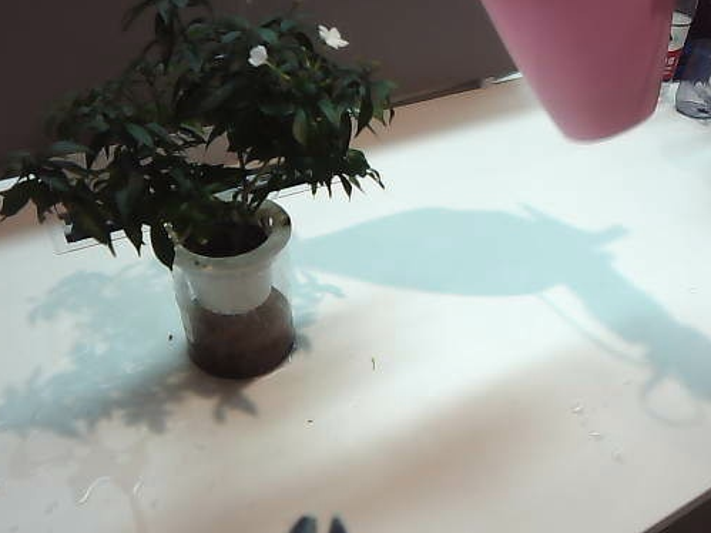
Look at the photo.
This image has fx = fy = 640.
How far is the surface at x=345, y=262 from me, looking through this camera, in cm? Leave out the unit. 73.9
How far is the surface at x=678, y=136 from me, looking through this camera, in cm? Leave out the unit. 99.6
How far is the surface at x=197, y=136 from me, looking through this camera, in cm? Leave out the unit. 44.8
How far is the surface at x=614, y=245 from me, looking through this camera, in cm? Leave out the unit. 77.3
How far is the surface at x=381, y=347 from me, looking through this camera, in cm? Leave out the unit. 63.8
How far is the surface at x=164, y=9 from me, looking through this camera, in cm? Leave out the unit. 41.4
